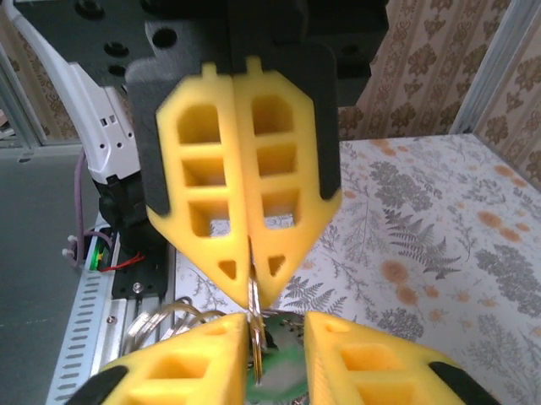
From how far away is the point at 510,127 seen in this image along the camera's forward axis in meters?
0.756

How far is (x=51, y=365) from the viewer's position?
1.235 feet

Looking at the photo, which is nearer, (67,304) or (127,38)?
(127,38)

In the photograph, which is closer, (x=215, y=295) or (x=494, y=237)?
(x=215, y=295)

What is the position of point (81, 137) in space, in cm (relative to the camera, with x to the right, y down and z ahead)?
(-22.1, -7.4, 37.8)

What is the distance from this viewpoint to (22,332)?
1.321 ft

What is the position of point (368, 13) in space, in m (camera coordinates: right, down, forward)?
(0.031, -0.061, 0.106)

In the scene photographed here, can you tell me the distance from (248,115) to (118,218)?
1.255ft

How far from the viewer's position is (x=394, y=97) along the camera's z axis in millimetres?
792

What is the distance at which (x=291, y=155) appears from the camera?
8.8 centimetres

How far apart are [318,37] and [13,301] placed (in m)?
0.517

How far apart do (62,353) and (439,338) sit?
0.466 metres

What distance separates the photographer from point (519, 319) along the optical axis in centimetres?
44.8

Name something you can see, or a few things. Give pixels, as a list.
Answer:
- thin metal keyring (252, 327)

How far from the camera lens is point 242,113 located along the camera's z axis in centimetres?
8.2

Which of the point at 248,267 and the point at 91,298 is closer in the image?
the point at 248,267

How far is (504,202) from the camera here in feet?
2.057

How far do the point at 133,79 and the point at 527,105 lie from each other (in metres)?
0.883
